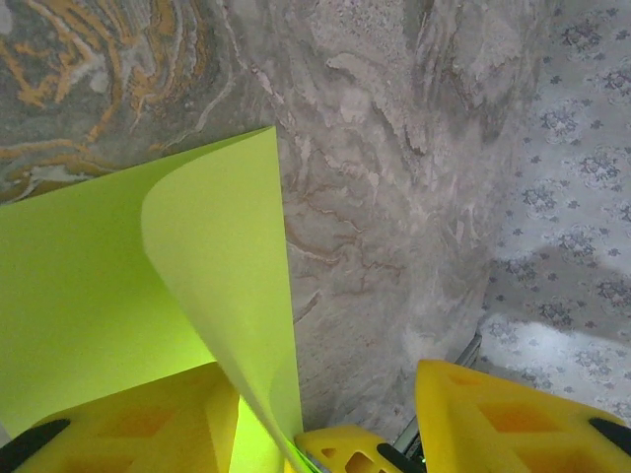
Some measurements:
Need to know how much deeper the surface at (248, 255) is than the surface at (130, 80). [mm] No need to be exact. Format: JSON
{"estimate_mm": 44}

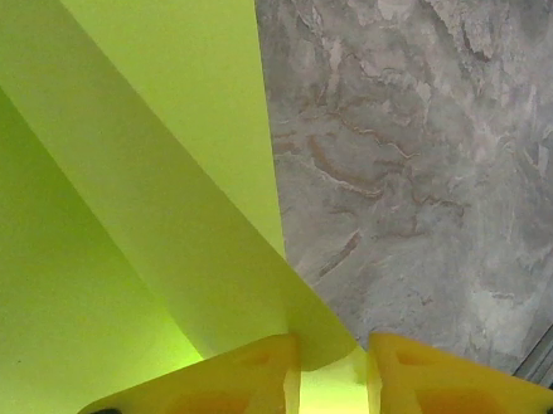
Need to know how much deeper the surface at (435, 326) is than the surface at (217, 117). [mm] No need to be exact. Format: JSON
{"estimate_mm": 140}

